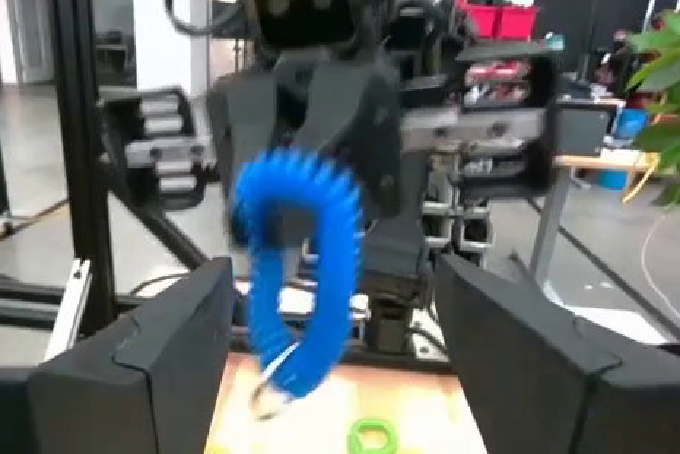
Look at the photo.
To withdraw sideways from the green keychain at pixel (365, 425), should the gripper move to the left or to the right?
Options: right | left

left

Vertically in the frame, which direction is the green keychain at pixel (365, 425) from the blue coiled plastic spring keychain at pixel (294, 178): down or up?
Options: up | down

down

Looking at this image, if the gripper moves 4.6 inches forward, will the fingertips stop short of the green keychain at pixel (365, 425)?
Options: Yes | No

Yes

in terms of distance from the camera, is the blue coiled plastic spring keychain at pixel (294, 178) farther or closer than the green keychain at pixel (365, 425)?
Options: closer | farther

closer

